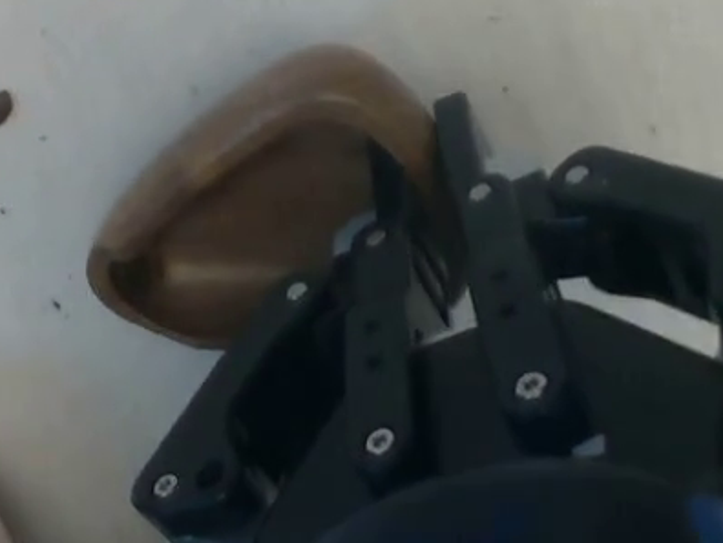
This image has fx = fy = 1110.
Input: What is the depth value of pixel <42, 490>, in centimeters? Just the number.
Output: 36.2
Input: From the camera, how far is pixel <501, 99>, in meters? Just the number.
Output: 0.297
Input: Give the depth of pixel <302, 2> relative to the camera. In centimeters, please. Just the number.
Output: 27.9
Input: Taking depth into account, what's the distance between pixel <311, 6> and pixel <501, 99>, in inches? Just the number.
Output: 2.2
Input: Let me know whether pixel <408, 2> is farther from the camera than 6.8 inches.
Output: Yep
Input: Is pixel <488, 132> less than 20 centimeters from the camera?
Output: Nope
